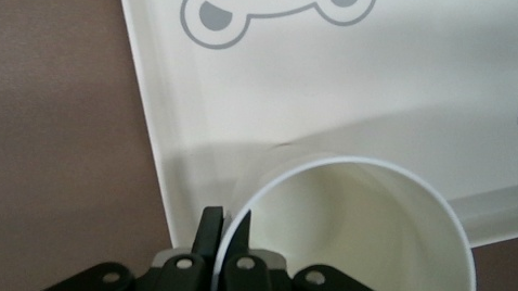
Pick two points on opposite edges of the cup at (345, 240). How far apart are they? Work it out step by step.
Physical span ≈ 8.1 cm
Endpoints: (223, 234), (469, 247)
Span in the image = sqrt((469 - 223)^2 + (247 - 234)^2) = 246 px
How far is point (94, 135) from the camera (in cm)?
19.8
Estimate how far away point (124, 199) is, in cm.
20.1
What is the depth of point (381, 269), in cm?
17.5
